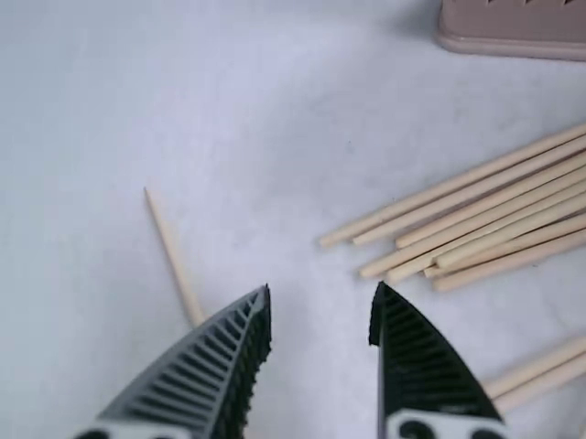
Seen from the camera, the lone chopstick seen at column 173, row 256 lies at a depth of 21.2 cm.
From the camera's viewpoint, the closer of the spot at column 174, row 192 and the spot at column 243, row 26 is the spot at column 174, row 192.
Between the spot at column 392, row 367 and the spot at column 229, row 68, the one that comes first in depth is the spot at column 392, row 367.
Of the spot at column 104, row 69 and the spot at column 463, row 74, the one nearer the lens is the spot at column 463, row 74.
